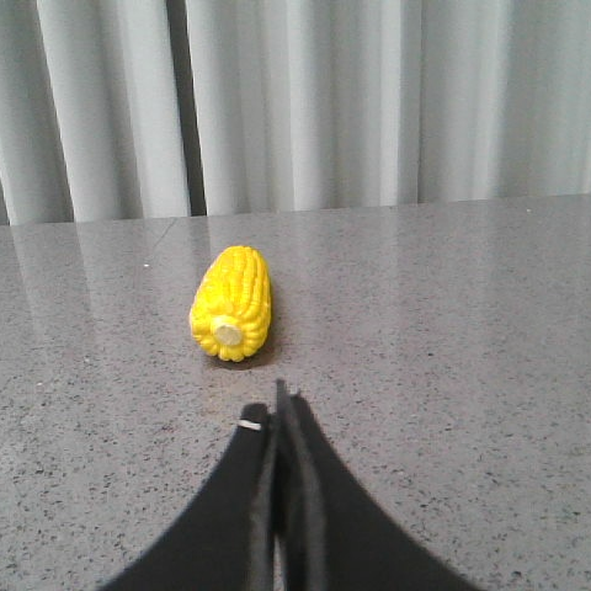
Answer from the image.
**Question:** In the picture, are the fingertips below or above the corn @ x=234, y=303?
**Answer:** In the picture, the fingertips are below the corn @ x=234, y=303.

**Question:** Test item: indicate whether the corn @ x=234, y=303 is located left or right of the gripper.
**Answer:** I'm going with left.

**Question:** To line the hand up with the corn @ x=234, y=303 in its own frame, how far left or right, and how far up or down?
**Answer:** Go 2.5cm left and 7.1cm down.

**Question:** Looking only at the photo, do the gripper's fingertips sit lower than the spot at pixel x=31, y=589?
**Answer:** No.

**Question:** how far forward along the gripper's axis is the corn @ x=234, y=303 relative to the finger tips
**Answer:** 24.3cm forward.

